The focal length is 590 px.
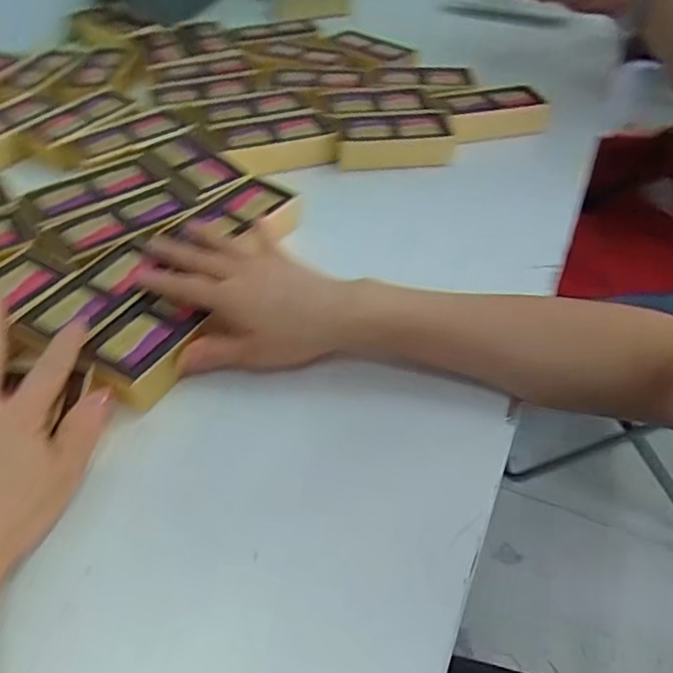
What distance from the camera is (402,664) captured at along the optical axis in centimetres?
28.6

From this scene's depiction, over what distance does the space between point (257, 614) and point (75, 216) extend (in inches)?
13.68

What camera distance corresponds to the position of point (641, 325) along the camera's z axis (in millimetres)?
373

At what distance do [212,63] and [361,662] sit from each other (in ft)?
2.132

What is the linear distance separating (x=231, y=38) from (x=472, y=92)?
0.307 metres

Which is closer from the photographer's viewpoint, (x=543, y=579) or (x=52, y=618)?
(x=52, y=618)

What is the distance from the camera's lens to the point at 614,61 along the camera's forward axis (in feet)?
2.439

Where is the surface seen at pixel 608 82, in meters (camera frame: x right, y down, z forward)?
(0.350, -0.326, 0.763)

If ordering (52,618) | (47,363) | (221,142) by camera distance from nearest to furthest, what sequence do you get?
(52,618), (47,363), (221,142)

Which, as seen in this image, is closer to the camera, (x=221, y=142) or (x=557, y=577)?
(x=221, y=142)

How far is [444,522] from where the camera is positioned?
13.38 inches

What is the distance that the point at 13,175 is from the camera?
1.781 feet

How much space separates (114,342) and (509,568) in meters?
0.898

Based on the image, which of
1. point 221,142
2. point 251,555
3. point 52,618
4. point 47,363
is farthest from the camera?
point 221,142

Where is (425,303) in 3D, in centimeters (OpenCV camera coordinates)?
(5.8, -2.1, 38.9)

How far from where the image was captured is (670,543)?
1085 millimetres

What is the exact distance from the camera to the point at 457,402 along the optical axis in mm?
400

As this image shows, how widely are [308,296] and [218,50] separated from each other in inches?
18.80

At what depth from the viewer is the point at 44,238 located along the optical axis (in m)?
0.456

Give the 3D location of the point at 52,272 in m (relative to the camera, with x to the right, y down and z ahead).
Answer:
(-0.208, -0.047, 0.436)

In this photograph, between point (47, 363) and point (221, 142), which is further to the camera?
point (221, 142)

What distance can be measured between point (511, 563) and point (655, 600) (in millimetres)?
251

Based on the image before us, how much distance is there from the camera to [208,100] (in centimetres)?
63.6
